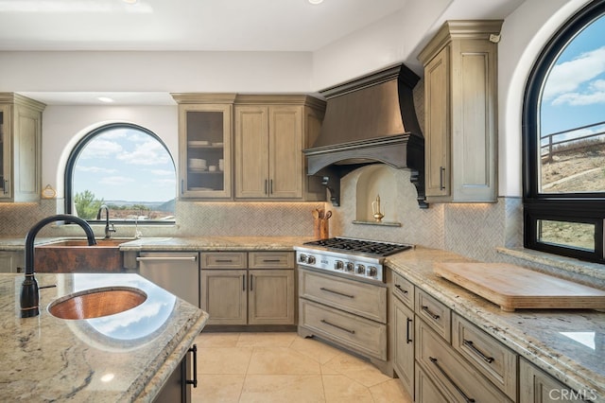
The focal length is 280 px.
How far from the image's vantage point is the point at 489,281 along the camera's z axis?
1377 millimetres

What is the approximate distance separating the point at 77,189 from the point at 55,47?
174 cm

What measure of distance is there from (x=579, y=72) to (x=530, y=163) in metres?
0.56

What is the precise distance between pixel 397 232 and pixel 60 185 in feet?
14.0

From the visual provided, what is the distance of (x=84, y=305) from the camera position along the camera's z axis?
133cm

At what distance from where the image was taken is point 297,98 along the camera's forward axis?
3207mm

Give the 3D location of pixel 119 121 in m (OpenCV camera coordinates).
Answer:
(-2.40, -1.05, 3.69)

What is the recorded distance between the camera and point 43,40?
2.95 meters

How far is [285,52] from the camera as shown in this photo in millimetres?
3186

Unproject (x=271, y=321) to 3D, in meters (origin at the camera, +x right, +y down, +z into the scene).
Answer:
(-0.32, 1.26, 2.96)

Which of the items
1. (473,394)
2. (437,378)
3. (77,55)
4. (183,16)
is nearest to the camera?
(473,394)

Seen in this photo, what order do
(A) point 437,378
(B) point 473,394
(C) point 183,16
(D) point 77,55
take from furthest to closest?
1. (D) point 77,55
2. (C) point 183,16
3. (A) point 437,378
4. (B) point 473,394

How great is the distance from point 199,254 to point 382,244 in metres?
1.89

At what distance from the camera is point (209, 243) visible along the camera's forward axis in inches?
118

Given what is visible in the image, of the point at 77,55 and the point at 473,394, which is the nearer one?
the point at 473,394

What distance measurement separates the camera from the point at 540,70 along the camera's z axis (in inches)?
70.5

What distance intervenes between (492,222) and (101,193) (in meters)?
4.49

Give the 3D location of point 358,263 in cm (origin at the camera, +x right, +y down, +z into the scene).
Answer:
(47, 52, 236)

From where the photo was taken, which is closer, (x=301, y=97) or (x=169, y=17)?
(x=169, y=17)

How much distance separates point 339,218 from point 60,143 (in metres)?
3.73

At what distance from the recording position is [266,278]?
2.96 metres

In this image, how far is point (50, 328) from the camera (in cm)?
96

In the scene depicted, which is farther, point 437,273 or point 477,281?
point 437,273
